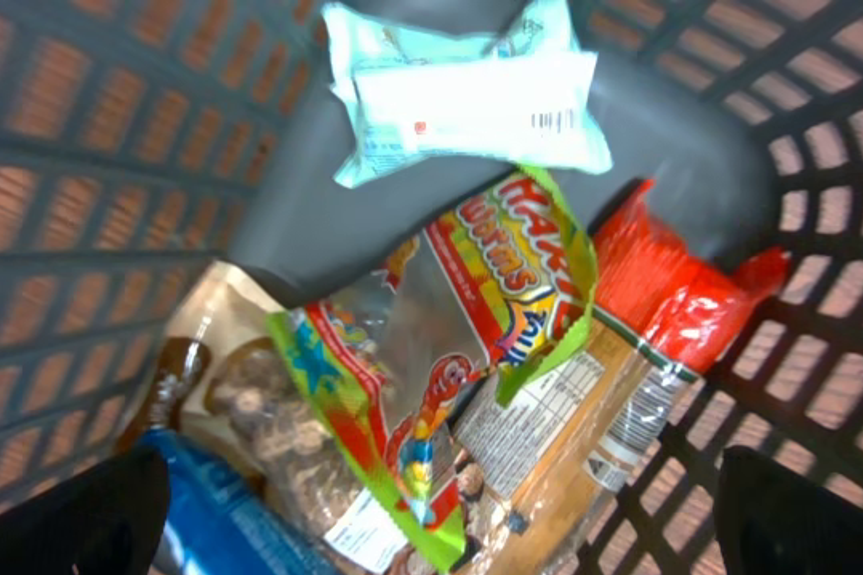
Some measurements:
Would shifting the snack packet seen at (373, 45) a little to the right in the picture bring it closer to the barcode seen at (641, 422) there?

Yes

A curtain drawn across the picture starting from the right side would cover which first, the crinkled packet seen at (466, 313) or the barcode seen at (641, 422)?

The barcode

